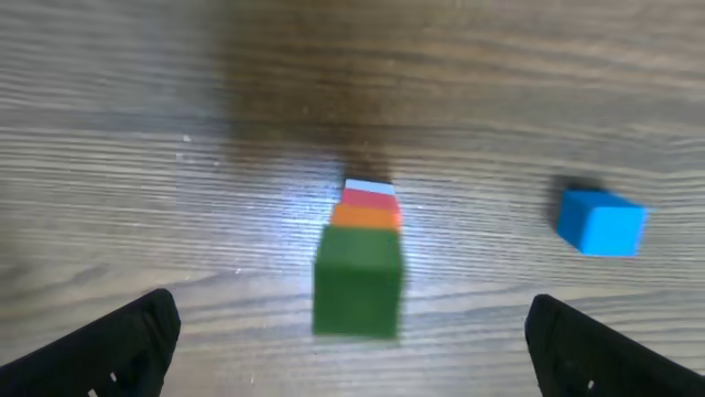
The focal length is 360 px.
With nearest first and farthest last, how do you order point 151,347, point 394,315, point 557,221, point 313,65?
point 151,347 → point 394,315 → point 313,65 → point 557,221

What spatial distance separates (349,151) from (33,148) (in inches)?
6.82

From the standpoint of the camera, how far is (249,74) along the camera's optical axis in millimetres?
182

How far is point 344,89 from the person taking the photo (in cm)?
18.3

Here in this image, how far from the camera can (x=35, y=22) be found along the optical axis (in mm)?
177

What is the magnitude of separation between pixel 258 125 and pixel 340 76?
5.0cm

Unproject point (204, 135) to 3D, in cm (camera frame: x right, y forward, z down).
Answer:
(-7.8, 19.2, -3.6)

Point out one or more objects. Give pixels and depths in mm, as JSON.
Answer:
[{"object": "blue cube", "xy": [600, 222], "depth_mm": 174}, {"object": "green cube", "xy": [355, 280], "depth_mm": 105}, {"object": "wooden table", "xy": [133, 132], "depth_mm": 192}]

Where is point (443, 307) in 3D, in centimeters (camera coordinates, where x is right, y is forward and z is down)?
(5.7, 22.1, 6.4)

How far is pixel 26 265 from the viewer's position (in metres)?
0.218

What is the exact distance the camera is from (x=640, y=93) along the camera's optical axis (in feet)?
0.594

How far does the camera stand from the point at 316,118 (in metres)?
0.188

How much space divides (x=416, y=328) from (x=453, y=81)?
0.147 m

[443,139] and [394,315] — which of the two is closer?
[394,315]

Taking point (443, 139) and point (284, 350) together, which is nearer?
point (443, 139)

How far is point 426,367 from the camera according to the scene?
235 mm

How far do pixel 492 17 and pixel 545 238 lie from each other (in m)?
0.123

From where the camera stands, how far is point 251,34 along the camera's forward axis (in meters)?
0.177
